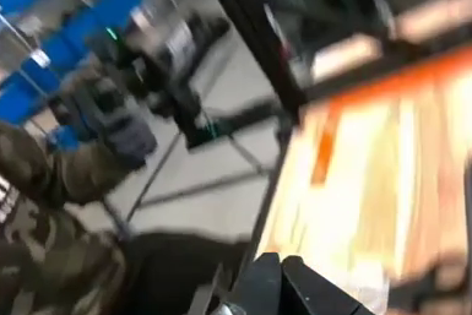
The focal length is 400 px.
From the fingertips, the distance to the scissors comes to 294 millimeters.
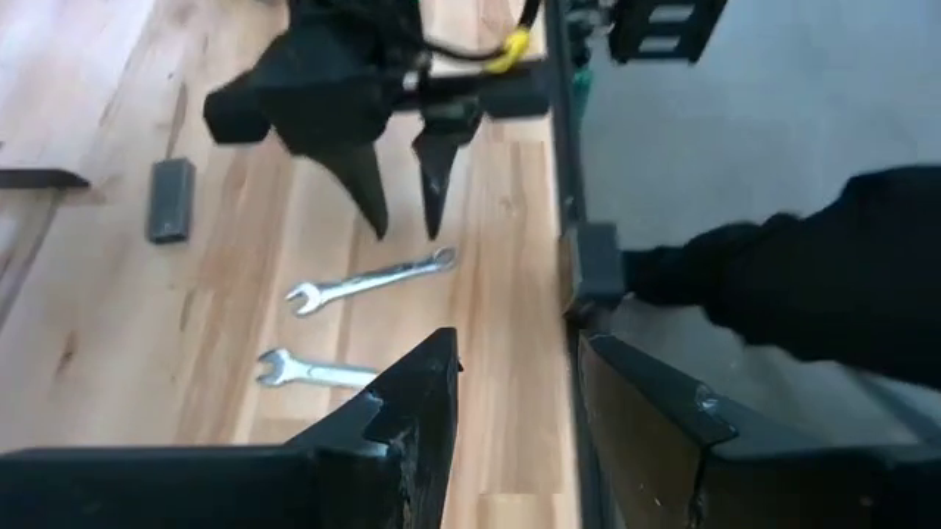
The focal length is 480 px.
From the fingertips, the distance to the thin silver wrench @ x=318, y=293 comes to 224 millimeters.
